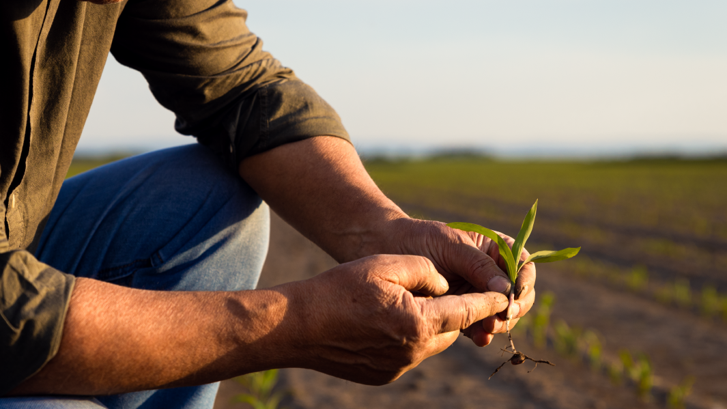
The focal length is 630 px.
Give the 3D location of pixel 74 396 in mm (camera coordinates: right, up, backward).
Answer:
(-539, -358, -1144)

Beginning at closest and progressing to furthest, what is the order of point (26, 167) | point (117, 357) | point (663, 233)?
point (117, 357) < point (26, 167) < point (663, 233)

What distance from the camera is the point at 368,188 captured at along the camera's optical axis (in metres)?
1.67

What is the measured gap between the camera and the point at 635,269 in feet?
23.7

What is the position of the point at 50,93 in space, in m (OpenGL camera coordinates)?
(-0.69, 0.24, -1.36)

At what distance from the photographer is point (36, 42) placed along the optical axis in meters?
1.27

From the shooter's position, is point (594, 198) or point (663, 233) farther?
point (594, 198)

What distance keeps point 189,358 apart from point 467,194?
18.2 meters

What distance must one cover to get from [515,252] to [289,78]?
2.67 ft

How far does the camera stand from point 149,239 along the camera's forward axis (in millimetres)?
1630

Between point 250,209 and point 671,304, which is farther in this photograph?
point 671,304

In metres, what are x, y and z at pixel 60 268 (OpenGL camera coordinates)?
(-0.81, -0.17, -1.64)

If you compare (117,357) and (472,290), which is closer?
(117,357)

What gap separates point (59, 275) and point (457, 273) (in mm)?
951

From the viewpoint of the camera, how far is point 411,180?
87.7ft

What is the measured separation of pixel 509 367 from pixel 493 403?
2.00 ft

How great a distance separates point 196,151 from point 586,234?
924cm

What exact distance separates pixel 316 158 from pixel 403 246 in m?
0.34

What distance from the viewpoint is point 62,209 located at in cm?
170

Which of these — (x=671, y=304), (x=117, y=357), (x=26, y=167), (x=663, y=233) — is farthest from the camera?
(x=663, y=233)

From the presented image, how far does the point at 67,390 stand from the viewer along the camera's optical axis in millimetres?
1106

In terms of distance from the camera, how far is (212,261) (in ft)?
5.49

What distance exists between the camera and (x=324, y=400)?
10.9ft
